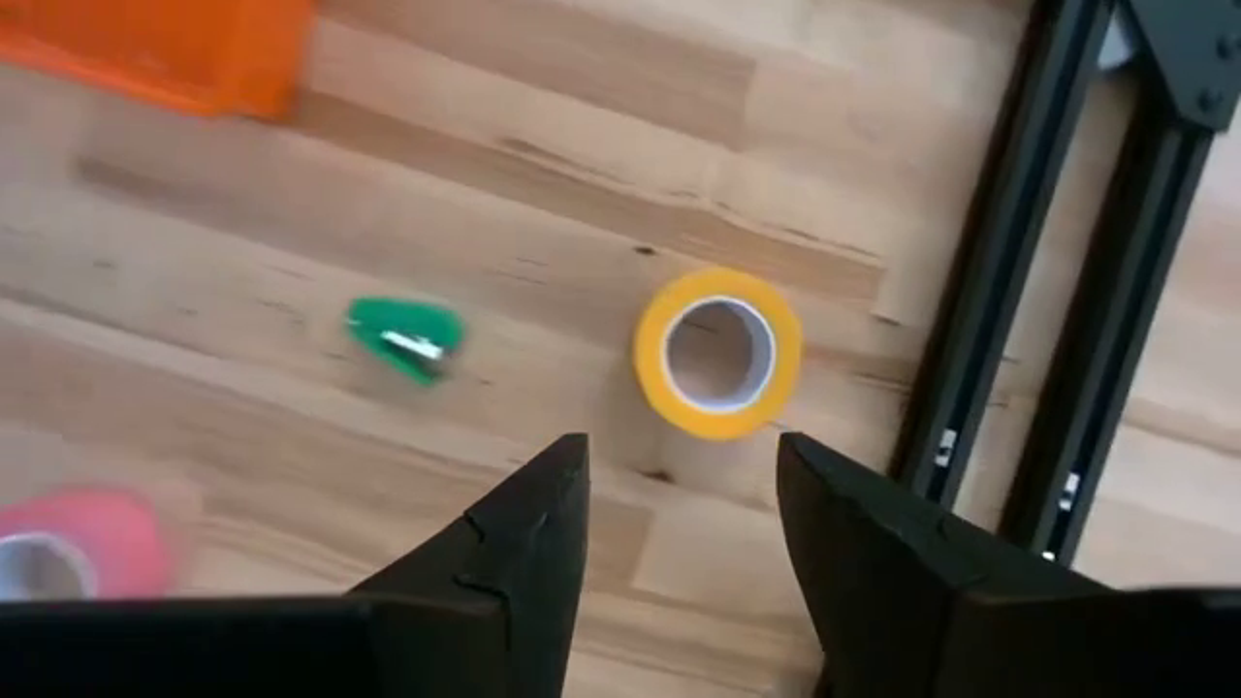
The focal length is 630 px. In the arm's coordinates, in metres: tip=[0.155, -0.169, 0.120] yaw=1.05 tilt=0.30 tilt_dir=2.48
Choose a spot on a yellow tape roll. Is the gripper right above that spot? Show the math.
Yellow tape roll: pixel (726, 417)
Spot straight below the gripper: (648, 380)
Error right in the image ≈ 0.029 m
Error up in the image ≈ -0.014 m
Image right, in the arm's axes = (cos(yaw), sin(yaw)) = (cos(1.05), sin(1.05)) = (0.498, 0.867)
Image up, in the arm's axes = (-sin(yaw), cos(yaw)) = (-0.867, 0.498)
Move = error right × image right + error up × image up = 0.029 × (0.498, 0.867) + (-0.014) × (-0.867, 0.498) = (0.027, 0.018) m
Goal = tip + move = (0.155, -0.169) + (0.027, 0.018) = (0.182, -0.151) m
Distance to move = √(0.027² + 0.018²) = 0.032 m
Lined up (within 0.02 m)? 0.032 ≥ 0.02, so no
